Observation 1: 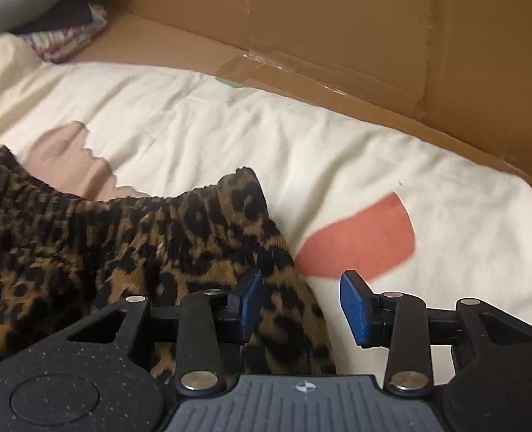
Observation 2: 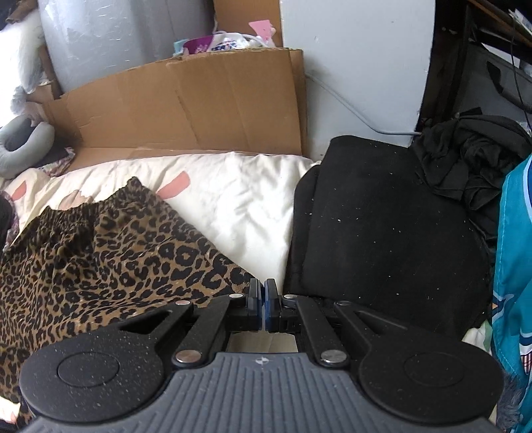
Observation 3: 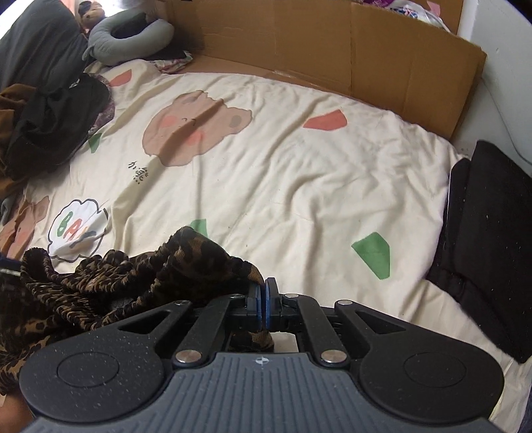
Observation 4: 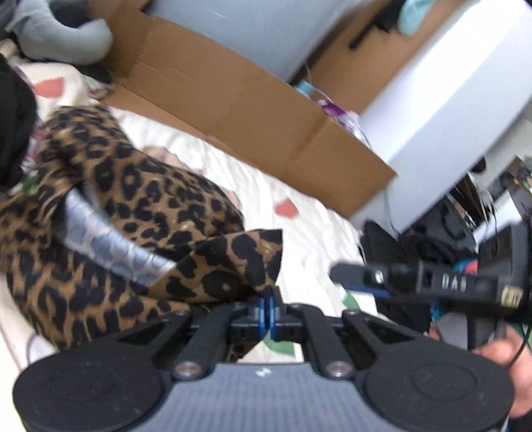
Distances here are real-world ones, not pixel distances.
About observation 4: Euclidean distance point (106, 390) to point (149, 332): 3.1 cm
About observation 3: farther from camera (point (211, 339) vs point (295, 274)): point (295, 274)
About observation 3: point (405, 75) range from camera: 31.1 cm
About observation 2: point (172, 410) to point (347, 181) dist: 35.3 cm
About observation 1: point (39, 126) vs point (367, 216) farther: point (39, 126)
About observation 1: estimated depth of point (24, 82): 32.6 cm
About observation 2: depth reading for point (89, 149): 64.9 cm
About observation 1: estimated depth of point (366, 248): 18.8 cm
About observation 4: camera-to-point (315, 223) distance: 56.0 cm
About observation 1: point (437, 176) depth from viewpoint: 20.2 cm
